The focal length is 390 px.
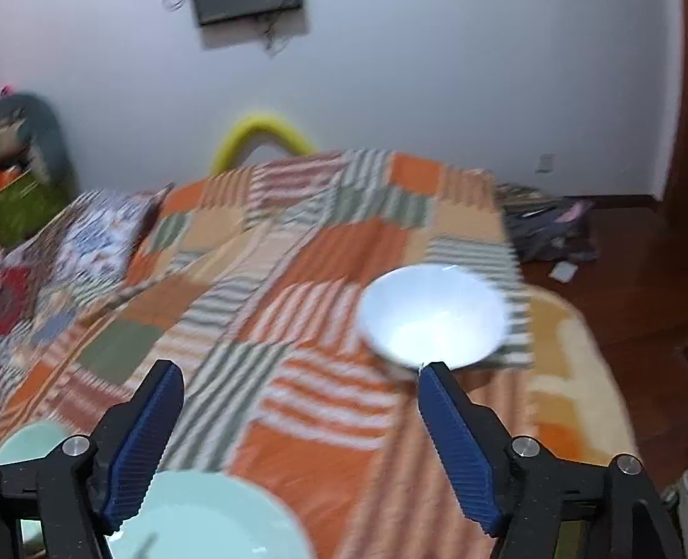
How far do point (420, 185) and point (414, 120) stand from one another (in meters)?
0.871

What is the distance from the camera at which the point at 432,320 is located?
41.4 centimetres

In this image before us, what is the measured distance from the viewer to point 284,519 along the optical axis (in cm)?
23.6

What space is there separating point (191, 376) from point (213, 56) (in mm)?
1318

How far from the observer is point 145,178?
59.52 inches

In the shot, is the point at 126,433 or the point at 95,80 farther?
the point at 95,80

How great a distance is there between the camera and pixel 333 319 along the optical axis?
0.424 metres

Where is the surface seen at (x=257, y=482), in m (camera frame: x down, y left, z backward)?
(0.165, 0.066, -0.280)

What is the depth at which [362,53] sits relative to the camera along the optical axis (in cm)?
128.7

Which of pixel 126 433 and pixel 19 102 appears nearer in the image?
pixel 126 433

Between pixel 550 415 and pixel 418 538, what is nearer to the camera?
pixel 418 538

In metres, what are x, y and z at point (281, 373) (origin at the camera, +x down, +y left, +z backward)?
(0.090, 0.059, -0.360)

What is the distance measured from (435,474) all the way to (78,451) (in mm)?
269

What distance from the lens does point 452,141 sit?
4.991 feet

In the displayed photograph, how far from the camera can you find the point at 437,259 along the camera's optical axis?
545 millimetres

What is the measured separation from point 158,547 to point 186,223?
2.138 feet

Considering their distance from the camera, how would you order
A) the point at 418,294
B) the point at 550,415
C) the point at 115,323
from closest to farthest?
the point at 550,415, the point at 418,294, the point at 115,323

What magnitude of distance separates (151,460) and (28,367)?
0.719 m

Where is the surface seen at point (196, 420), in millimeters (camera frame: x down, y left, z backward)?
(135, 137, -333)

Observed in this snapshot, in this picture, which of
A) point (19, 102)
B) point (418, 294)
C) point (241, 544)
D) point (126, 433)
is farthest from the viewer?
point (19, 102)

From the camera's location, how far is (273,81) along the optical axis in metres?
1.332

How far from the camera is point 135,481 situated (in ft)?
0.236

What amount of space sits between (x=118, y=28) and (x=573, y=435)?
1.767m
